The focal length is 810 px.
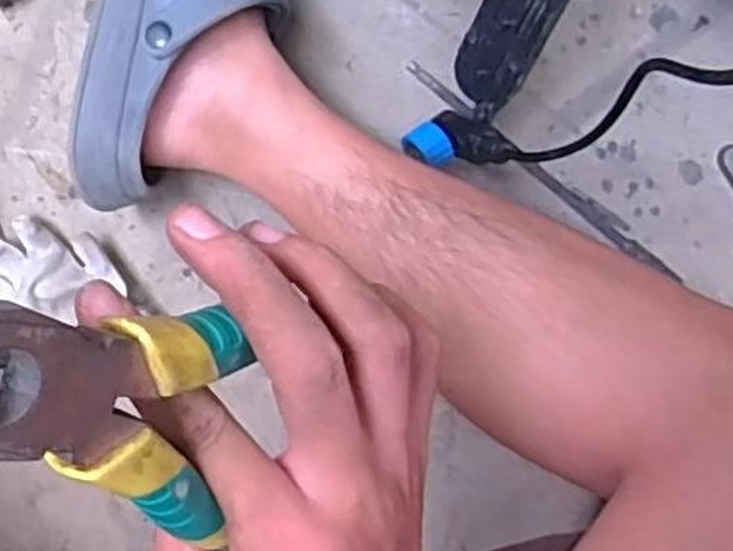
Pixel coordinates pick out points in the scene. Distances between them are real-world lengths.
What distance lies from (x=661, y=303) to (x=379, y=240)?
0.432ft

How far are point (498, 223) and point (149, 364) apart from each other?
10.75 inches

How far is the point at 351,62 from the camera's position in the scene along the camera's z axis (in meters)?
0.58

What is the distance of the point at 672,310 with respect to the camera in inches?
15.44

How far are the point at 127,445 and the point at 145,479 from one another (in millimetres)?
10

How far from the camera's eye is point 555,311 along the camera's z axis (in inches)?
15.69

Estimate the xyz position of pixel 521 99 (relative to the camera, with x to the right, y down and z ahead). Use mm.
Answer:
(105, -127, 618)

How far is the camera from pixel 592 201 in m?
0.62

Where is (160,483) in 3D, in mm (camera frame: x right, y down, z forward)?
(-49, 49, 187)

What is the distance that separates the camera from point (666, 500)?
36.6 cm

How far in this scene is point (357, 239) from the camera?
1.455 feet

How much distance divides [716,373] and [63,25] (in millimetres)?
441

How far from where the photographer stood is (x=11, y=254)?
19.67 inches

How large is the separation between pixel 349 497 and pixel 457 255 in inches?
8.52

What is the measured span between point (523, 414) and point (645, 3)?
37.2 centimetres

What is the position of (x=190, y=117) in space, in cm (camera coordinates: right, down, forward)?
(-10.9, -9.6, 48.2)

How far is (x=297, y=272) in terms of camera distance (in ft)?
0.74

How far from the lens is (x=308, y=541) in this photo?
20.8 cm
